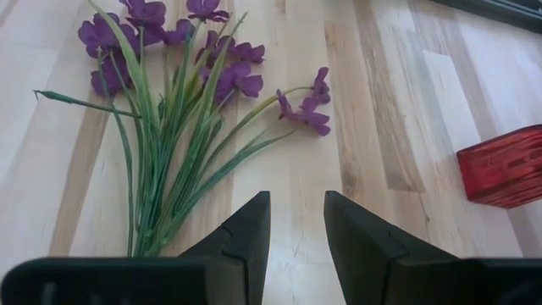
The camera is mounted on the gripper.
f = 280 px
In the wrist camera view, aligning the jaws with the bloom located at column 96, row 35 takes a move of 14 cm to the left and 7 cm up.
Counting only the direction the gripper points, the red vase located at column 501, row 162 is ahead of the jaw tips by 12 cm.
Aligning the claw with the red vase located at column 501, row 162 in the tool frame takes 19 cm to the right and 3 cm down.
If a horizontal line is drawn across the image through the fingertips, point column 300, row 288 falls below it.
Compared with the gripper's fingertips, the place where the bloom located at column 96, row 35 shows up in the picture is higher.
